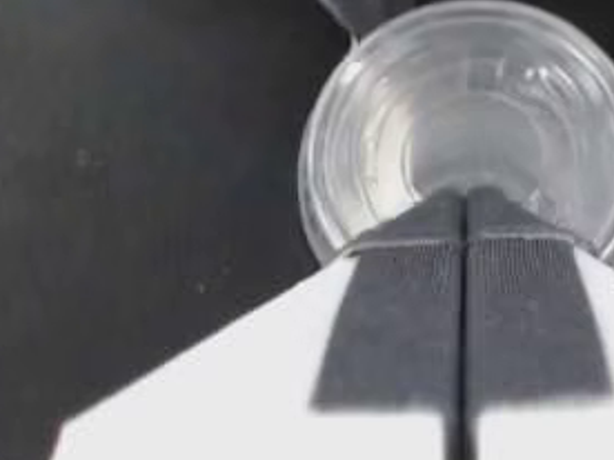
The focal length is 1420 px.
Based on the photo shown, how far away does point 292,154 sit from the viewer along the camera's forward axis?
0.213 metres

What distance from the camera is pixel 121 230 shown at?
21.3 cm

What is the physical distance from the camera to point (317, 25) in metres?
0.219

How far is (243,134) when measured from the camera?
21.5 centimetres

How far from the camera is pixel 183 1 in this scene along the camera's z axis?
0.223 meters

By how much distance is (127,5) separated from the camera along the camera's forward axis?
22.4 centimetres

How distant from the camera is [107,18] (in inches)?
8.82
